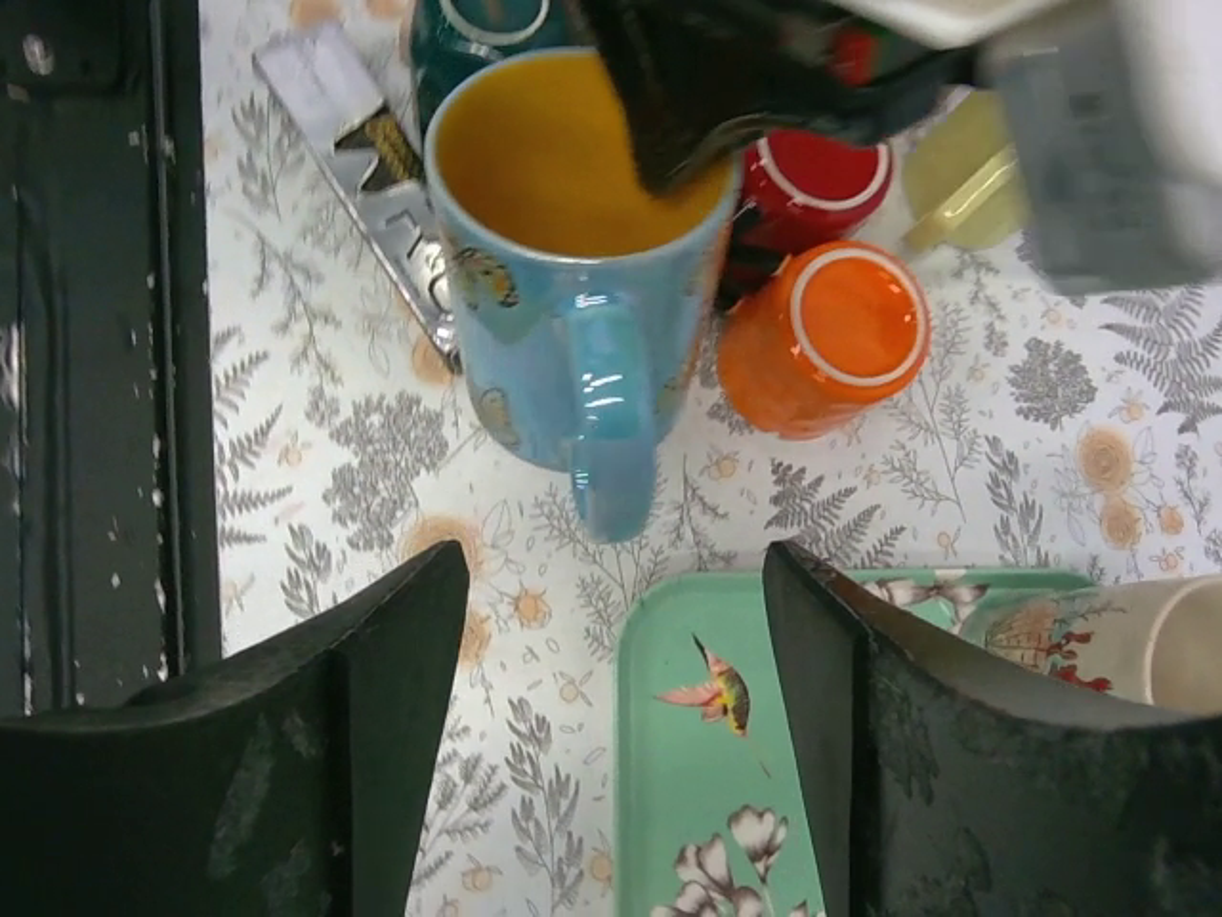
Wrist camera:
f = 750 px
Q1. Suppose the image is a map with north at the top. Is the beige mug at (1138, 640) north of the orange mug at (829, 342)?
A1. no

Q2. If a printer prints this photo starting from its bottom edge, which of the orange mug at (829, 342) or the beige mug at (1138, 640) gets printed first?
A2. the beige mug

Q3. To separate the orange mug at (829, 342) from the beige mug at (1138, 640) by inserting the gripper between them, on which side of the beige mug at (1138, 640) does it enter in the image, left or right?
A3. left

